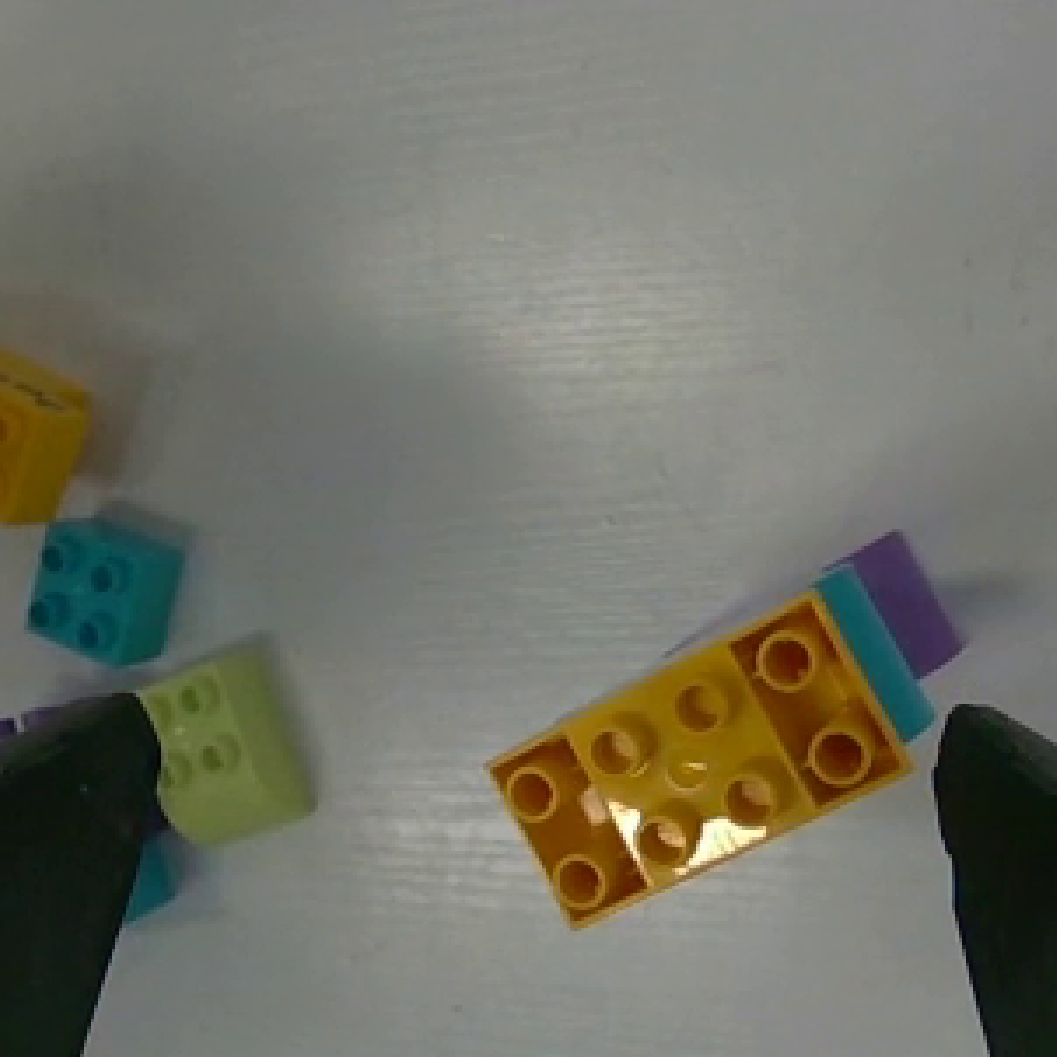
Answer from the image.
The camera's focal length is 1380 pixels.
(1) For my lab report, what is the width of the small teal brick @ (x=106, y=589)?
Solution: 0.037 metres.
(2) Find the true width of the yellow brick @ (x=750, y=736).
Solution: 0.031 metres.
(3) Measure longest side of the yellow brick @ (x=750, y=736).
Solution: 0.061 metres.
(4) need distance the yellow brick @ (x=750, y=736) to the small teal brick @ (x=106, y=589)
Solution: 0.212 metres.
